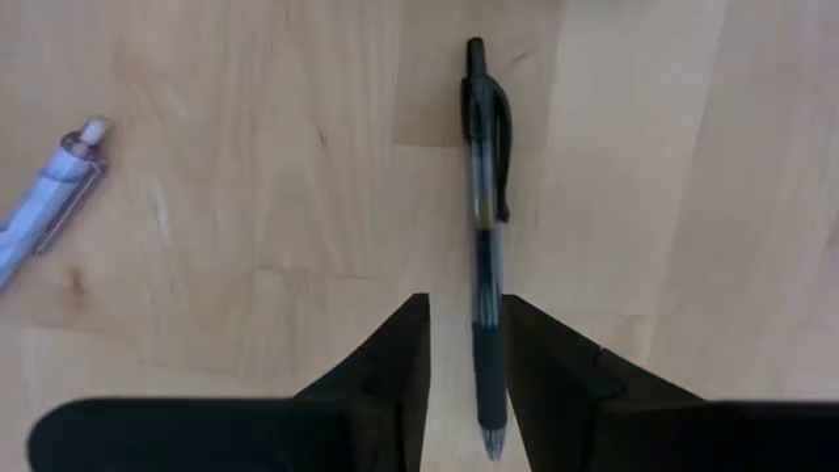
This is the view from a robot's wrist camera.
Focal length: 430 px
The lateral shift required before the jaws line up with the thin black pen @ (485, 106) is 9 mm to the right.
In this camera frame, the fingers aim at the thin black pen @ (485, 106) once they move up.
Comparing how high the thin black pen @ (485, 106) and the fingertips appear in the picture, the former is higher.
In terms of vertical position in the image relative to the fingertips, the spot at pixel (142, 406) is further down.
